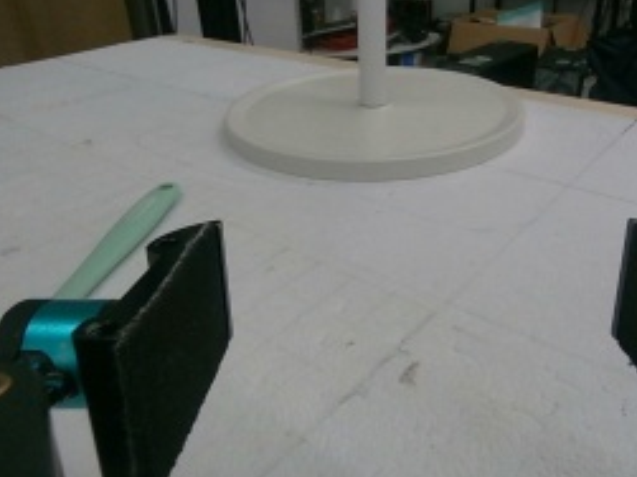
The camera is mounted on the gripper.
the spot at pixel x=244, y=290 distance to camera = 8.9 inches
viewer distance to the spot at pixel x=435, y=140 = 12.6 inches
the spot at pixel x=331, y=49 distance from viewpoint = 112.4 inches
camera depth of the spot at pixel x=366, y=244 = 9.8 inches
